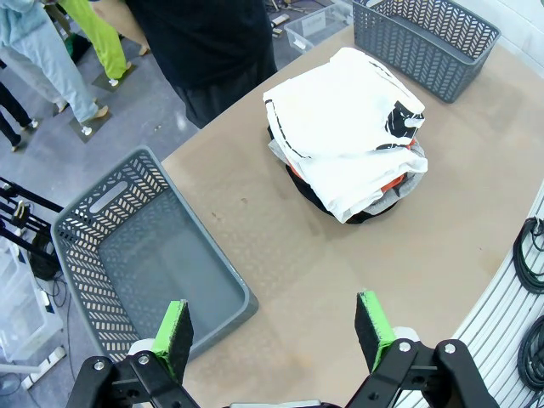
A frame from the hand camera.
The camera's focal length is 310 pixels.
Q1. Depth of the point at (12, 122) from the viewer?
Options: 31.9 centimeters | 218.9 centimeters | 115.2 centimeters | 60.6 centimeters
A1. 218.9 centimeters

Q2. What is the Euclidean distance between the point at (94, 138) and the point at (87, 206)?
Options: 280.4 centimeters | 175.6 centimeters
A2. 175.6 centimeters

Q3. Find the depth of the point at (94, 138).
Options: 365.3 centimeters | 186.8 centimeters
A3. 186.8 centimeters

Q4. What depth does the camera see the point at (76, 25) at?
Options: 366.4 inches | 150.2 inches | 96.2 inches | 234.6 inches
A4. 96.2 inches

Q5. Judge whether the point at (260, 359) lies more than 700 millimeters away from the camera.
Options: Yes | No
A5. No

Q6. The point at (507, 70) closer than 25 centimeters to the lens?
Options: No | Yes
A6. No

